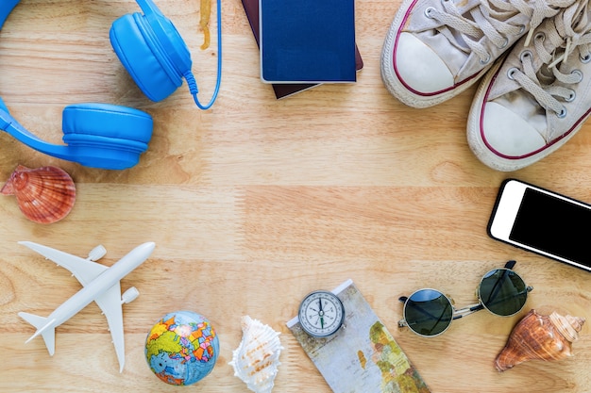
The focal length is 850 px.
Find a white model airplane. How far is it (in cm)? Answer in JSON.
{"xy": [91, 291], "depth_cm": 82.7}
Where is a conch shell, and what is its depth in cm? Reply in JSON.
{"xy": [540, 339], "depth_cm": 83.4}
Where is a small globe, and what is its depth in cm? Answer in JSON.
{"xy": [181, 348], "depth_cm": 77.6}
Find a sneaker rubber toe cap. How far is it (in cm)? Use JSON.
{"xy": [509, 133], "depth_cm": 82.6}
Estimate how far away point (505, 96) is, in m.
0.84
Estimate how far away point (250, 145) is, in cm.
85.1
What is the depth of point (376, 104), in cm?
85.6
